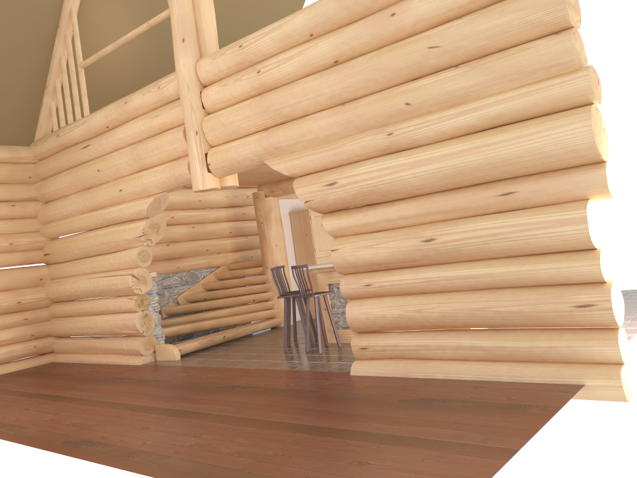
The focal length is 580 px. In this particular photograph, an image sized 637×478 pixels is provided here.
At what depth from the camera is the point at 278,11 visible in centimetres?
1426

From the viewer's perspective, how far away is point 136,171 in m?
9.60

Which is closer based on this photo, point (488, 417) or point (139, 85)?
point (488, 417)

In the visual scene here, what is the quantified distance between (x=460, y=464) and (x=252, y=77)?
220 inches

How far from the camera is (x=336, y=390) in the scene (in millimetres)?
6147

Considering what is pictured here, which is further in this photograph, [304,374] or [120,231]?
[120,231]

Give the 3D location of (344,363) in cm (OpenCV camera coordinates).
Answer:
(34, 162, 750)

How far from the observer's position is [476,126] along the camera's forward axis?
18.9 feet

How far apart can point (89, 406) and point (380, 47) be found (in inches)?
217

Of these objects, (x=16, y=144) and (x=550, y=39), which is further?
(x=16, y=144)

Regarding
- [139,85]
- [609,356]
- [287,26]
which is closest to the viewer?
[609,356]

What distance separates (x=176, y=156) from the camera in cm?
886

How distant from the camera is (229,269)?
514 inches

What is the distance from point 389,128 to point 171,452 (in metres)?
3.93

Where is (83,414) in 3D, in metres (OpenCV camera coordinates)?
(-2.72, 2.03, 6.67)

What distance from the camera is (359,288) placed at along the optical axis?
671 centimetres

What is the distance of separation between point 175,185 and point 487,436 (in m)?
6.24

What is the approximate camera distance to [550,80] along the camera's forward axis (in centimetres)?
526

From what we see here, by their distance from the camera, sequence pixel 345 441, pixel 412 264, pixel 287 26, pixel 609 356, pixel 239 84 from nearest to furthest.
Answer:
pixel 345 441 → pixel 609 356 → pixel 412 264 → pixel 287 26 → pixel 239 84

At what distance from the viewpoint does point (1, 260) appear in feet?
36.5

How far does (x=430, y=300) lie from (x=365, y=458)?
2387 mm

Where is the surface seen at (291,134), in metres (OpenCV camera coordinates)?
(-0.33, -1.30, 7.19)

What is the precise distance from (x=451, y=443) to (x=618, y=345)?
1922 millimetres
